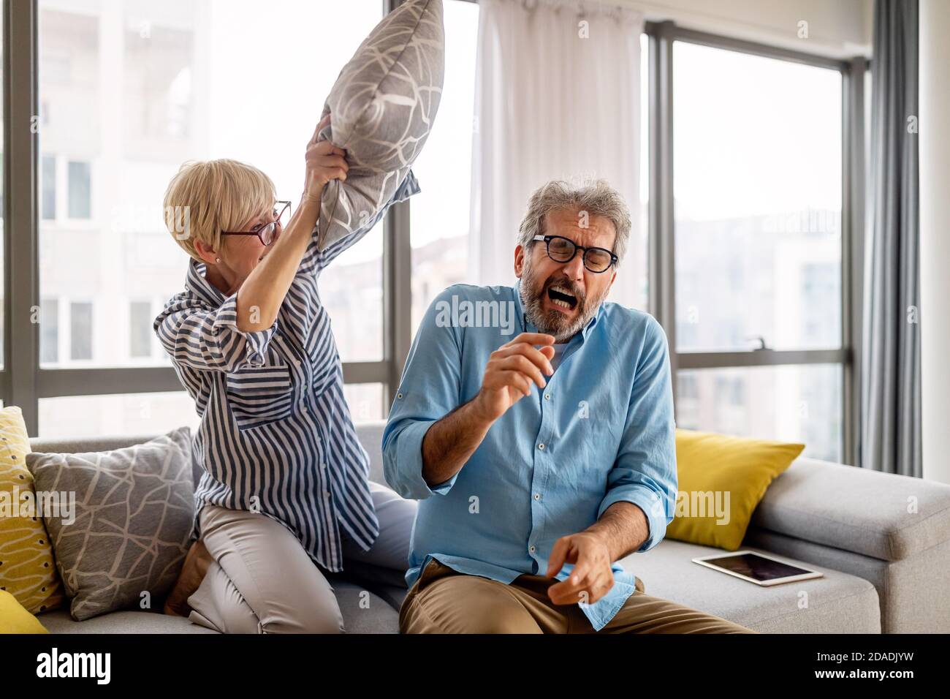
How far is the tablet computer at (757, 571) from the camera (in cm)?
229.7
